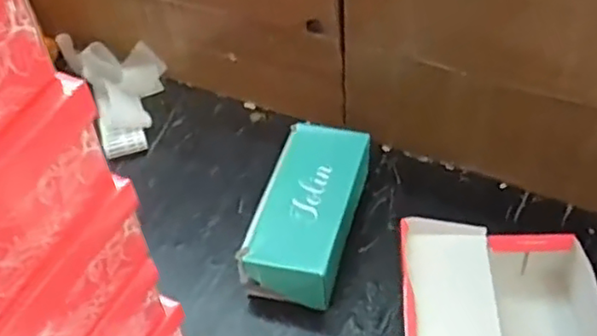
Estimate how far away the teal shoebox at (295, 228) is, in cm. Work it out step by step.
Edge pixels: (328, 127), (276, 300)
True size ≈ 28.3 cm
Size in the image = sqrt((328 - 276)^2 + (300 - 127)^2) = 181 px
Focal length ≈ 650 px
Distance = focal length * true size / size in the image = 650 * 28.3 / 181 = 101.6 cm
